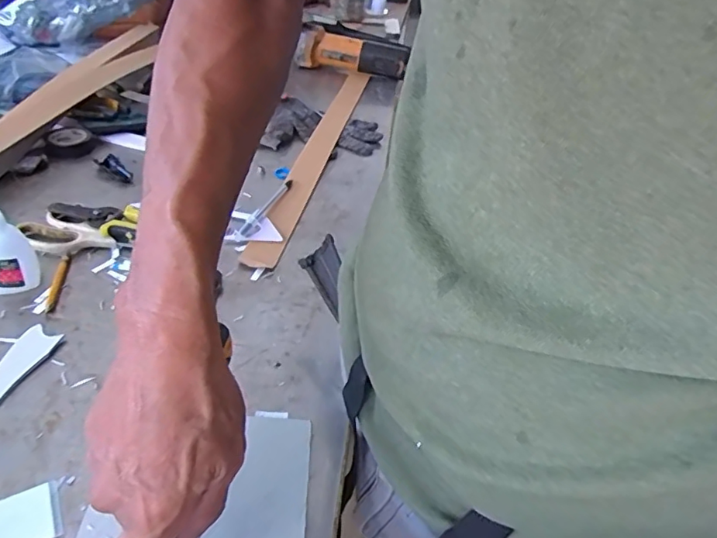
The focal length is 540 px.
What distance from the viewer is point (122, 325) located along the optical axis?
0.842 ft

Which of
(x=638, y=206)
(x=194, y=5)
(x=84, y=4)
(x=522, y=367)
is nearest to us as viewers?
(x=638, y=206)

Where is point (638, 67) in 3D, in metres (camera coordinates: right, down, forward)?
(0.077, -0.055, 0.151)

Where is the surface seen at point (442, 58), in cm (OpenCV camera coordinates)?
(3.4, -8.5, 21.7)

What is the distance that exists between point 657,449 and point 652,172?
0.373 feet

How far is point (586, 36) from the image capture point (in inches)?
6.28

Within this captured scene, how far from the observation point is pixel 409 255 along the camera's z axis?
24.7 centimetres

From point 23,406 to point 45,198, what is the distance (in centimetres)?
30.7

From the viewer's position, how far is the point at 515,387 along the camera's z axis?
0.747 feet

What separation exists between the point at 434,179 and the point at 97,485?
0.716ft

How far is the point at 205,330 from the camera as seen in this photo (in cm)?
25.1

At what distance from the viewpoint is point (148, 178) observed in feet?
0.903

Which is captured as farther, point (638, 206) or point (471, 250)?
point (471, 250)

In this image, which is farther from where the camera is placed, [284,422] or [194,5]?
[284,422]

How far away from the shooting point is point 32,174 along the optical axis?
0.632m

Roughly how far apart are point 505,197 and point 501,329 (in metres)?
0.052

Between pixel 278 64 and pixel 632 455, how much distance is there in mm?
279

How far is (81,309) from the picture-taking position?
0.467 m

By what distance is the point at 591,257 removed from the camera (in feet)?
0.628

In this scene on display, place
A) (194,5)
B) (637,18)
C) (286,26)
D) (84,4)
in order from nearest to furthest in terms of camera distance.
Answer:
(637,18) → (194,5) → (286,26) → (84,4)

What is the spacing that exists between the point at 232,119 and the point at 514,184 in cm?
16.7

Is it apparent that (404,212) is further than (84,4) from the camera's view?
No

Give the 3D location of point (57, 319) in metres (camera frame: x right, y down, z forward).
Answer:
(-0.263, 0.044, 0.454)
